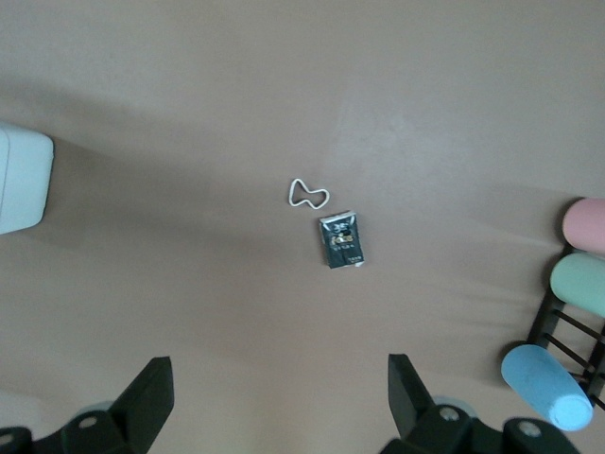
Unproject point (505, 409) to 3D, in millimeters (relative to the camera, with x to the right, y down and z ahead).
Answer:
(327, 295, 591)

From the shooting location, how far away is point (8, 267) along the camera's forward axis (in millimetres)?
573

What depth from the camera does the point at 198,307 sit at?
0.575m

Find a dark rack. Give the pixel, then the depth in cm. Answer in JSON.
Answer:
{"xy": [546, 316], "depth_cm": 55.1}

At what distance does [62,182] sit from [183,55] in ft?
0.862

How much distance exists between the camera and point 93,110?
0.526 meters

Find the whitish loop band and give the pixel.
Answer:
(308,195)

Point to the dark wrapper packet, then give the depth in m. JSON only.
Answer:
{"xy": [342, 242], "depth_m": 0.524}

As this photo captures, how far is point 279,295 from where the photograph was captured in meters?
0.568

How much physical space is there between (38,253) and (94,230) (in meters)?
0.102

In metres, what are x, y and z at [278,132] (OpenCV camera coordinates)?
(-0.038, -0.137, 0.524)

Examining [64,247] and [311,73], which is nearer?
[311,73]

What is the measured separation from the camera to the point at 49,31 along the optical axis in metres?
0.508

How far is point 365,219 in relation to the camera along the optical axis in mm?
543

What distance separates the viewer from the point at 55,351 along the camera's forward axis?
596mm

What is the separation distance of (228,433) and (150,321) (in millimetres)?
233

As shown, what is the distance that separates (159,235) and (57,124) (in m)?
0.217

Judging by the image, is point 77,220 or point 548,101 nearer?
point 548,101

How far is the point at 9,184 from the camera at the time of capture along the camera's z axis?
0.464 metres

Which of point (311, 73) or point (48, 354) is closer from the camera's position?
point (311, 73)
